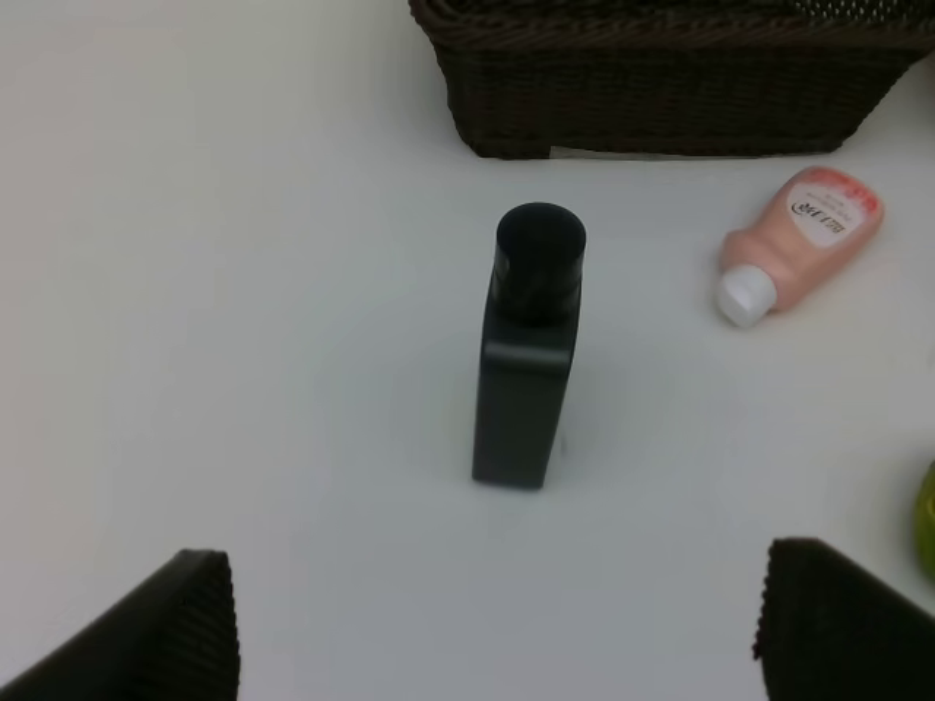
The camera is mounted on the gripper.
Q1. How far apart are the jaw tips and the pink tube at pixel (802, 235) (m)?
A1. Close to 0.391 metres.

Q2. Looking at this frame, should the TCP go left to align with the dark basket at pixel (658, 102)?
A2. no

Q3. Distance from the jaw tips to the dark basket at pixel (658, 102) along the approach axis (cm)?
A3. 40.7 centimetres.

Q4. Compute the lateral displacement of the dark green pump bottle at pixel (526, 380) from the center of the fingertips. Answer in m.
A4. Approximately 0.017 metres to the right.

